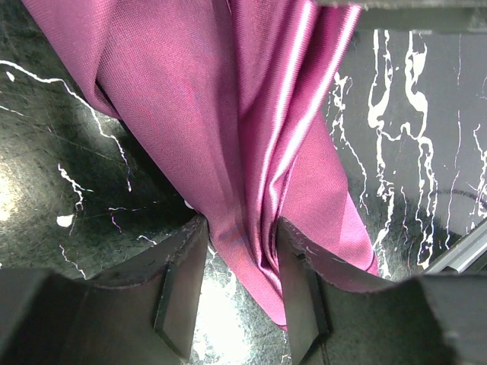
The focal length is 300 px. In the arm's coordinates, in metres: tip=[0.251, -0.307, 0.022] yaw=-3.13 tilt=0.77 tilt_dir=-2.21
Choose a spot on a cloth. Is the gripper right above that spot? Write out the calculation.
Cloth: at (217, 83)
Where the gripper would land: (240, 223)
Offset right in the image: about -0.012 m
Offset up in the image: about 0.066 m
Image right, in the arm's axes = (cos(yaw), sin(yaw)) = (cos(-3.13), sin(-3.13)) = (-1.000, -0.012)
Image up, in the arm's axes = (-sin(yaw), cos(yaw)) = (0.012, -1.000)
Move = offset right * image right + offset up * image up = -0.012 * (-1.000, -0.012) + 0.066 * (0.012, -1.000) = (0.013, -0.066) m
New position = tip + move = (0.251, -0.307) + (0.013, -0.066) = (0.264, -0.373) m
Distance to move = sqrt(0.013^2 + (-0.066)^2) = 0.067 m
Lined up (within 0.02 m)? 0.067 >= 0.02, so no
